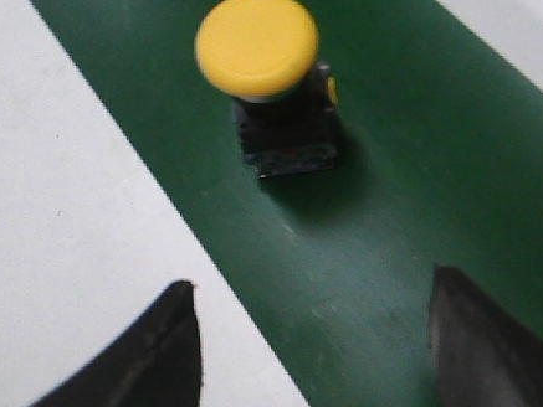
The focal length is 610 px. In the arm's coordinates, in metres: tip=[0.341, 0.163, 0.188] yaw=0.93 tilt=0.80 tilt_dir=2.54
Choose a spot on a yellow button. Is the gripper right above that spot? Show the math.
Yellow button: at (257, 39)
Going straight down, the gripper lands at: (336, 378)
Error right in the picture ~ -0.019 m
Error up in the picture ~ 0.093 m
Picture right, in the arm's axes = (cos(yaw), sin(yaw)) = (cos(0.93), sin(0.93)) = (0.598, 0.802)
Picture up, in the arm's axes = (-sin(yaw), cos(yaw)) = (-0.802, 0.598)
Move = error right * picture right + error up * picture up = -0.019 * (0.598, 0.802) + 0.093 * (-0.802, 0.598) = (-0.086, 0.040) m
New position = tip + move = (0.341, 0.163) + (-0.086, 0.040) = (0.255, 0.203) m
Distance to move = sqrt((-0.086)**2 + 0.040**2) = 0.095 m
Lined up (within 0.02 m)? 0.095 >= 0.02, so no
